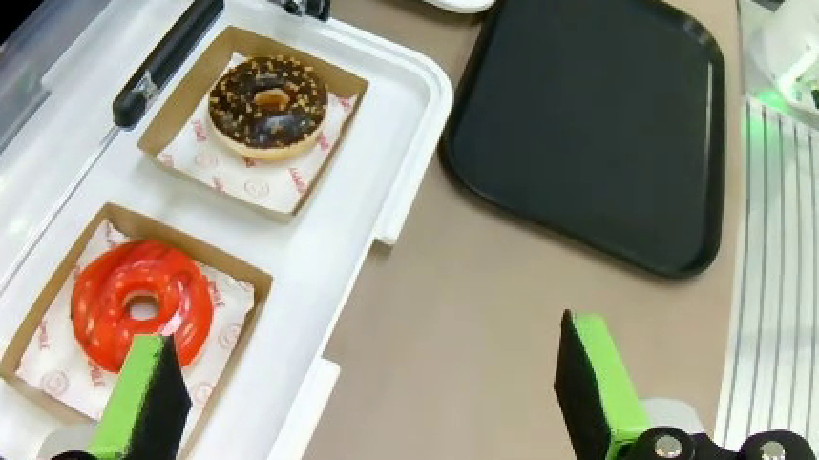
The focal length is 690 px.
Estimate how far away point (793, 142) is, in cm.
83.4
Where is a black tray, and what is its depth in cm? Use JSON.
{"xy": [587, 126], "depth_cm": 59.6}
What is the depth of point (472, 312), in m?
0.484
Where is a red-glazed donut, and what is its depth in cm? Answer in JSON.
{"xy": [136, 270], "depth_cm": 43.1}
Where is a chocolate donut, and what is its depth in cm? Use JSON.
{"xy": [268, 102], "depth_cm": 53.6}
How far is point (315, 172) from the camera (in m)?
0.528
